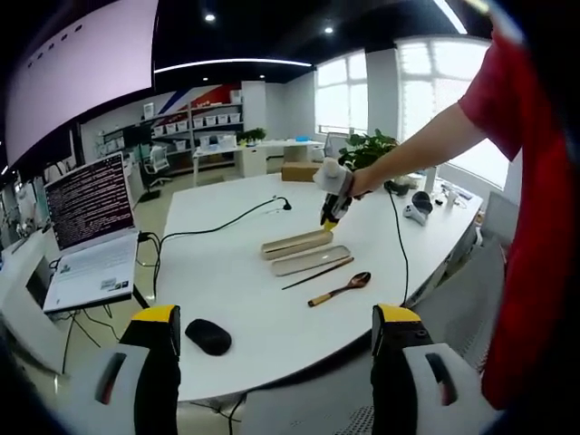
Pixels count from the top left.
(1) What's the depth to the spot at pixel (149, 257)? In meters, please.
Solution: 1.625 meters
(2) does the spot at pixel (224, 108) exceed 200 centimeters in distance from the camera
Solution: yes
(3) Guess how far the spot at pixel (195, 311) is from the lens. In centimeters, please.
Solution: 38.7 centimeters
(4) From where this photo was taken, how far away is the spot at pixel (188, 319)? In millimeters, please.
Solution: 364 millimeters
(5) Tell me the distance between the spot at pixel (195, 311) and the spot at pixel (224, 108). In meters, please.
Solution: 5.092 meters
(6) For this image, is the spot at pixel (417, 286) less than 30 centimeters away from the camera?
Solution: no
